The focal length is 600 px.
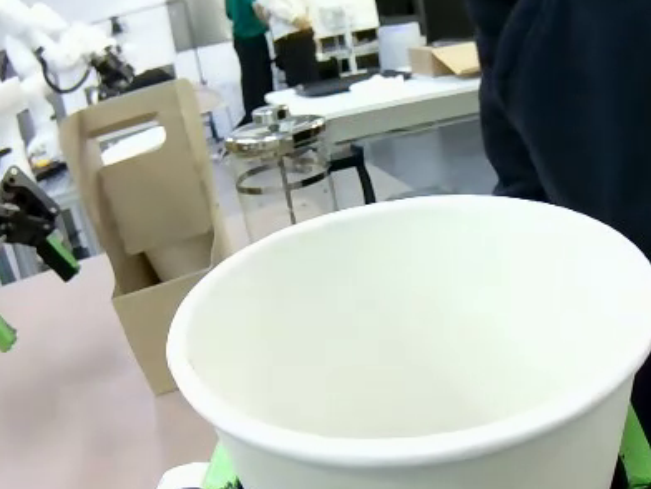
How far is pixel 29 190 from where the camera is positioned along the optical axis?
46.0 centimetres

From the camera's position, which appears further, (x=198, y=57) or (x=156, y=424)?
(x=198, y=57)

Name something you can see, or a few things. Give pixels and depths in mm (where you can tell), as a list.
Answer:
- carrier (148, 225): 519 mm
- cup (422, 385)

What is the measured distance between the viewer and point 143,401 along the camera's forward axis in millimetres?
467

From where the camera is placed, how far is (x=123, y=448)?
1.359ft

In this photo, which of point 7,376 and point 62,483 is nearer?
point 62,483

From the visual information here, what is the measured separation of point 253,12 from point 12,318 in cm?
413.4

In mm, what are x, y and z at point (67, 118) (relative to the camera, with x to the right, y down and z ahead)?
(-205, -97, 441)

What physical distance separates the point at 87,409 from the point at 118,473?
9.9cm

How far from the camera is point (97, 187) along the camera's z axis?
47.8cm

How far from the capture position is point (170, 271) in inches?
22.38

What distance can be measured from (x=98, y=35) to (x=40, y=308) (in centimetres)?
166.6

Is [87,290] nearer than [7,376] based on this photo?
No

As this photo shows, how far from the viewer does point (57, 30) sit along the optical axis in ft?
6.717

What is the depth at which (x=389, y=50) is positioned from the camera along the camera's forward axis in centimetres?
451.9

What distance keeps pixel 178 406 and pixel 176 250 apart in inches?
6.10

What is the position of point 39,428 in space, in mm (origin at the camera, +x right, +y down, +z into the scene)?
(-245, 151, 457)

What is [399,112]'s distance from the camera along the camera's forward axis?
1.500m
